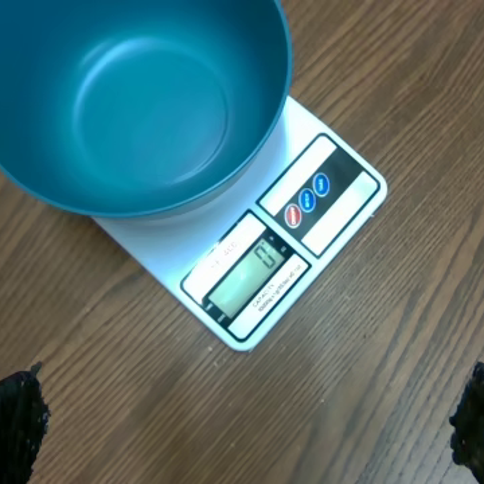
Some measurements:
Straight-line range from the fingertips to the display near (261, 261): 7.5 inches.
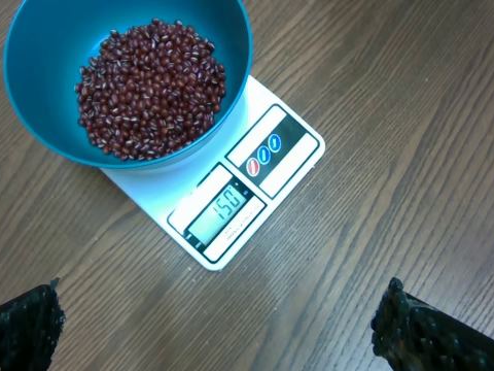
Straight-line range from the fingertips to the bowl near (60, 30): 10.2 inches.
